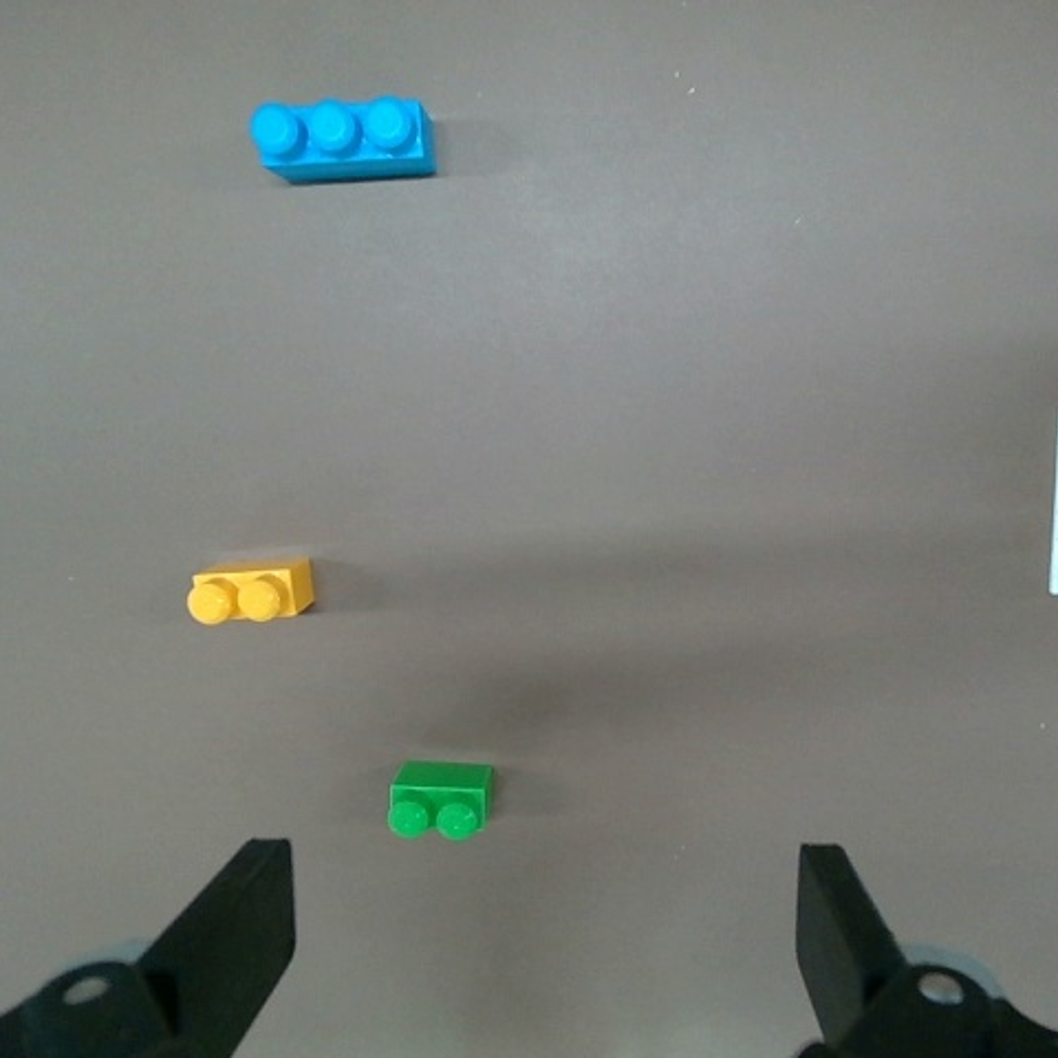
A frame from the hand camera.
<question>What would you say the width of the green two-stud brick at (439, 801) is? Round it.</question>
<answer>3 in</answer>
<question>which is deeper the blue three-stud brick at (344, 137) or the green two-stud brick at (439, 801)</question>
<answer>The green two-stud brick</answer>
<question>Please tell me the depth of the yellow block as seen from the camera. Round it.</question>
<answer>21 in</answer>
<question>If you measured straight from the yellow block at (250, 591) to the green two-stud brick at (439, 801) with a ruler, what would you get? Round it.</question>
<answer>7 in</answer>
